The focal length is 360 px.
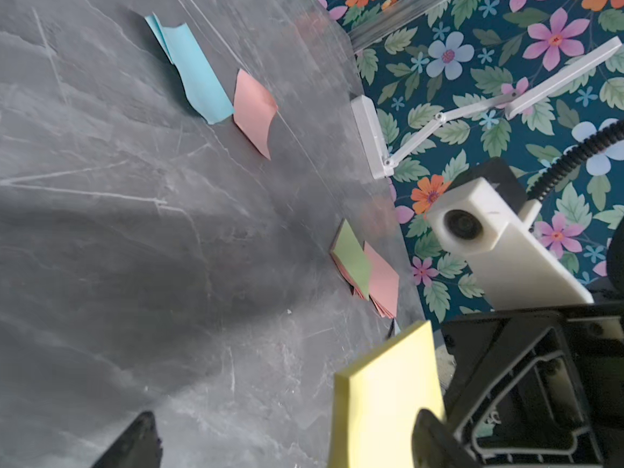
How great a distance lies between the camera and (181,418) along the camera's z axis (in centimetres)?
20.2

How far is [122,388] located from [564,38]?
0.817 meters

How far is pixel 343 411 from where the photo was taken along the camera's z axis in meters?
0.107

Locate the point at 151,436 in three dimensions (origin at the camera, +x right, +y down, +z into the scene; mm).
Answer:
(-40, 47, 88)

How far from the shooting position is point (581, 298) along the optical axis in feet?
0.615

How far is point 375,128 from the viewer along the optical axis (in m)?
0.656

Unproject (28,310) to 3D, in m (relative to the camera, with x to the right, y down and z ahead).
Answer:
(-0.123, 0.031, 0.150)

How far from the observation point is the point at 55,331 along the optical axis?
6.20 inches

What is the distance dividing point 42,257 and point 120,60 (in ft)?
0.437

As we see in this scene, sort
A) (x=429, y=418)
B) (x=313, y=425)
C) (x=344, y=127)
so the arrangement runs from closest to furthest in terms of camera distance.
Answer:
(x=429, y=418) → (x=313, y=425) → (x=344, y=127)

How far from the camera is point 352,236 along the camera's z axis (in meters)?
0.483

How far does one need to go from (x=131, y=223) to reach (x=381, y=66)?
0.741 meters

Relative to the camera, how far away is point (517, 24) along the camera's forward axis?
0.681 m

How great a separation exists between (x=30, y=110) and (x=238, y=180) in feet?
0.509

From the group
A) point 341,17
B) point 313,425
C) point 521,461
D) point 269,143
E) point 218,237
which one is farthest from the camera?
point 341,17

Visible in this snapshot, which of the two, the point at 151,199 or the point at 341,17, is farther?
the point at 341,17

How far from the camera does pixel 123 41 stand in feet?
0.760

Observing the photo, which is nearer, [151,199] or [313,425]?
[151,199]

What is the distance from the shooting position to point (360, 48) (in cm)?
81.2

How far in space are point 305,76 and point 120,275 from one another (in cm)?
39.0

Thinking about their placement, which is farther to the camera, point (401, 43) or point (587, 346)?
point (401, 43)

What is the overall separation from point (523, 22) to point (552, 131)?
19.9 centimetres

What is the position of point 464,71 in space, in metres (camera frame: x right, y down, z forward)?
(0.300, -0.305, 0.728)
